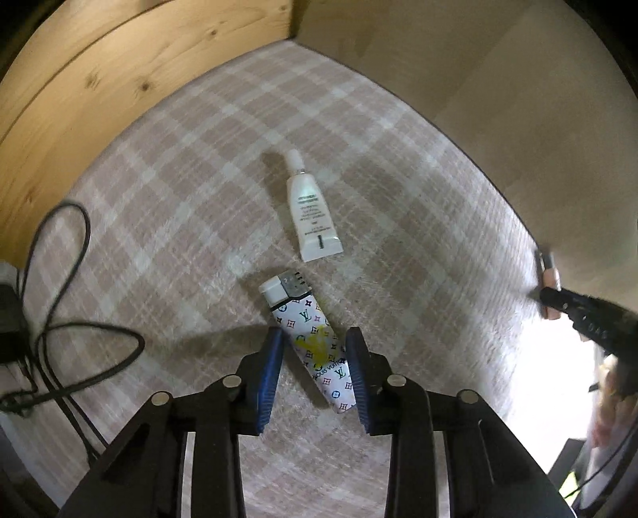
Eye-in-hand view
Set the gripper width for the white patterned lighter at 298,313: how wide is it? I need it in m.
0.022 meters.
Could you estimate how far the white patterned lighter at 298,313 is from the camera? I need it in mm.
122 millimeters.
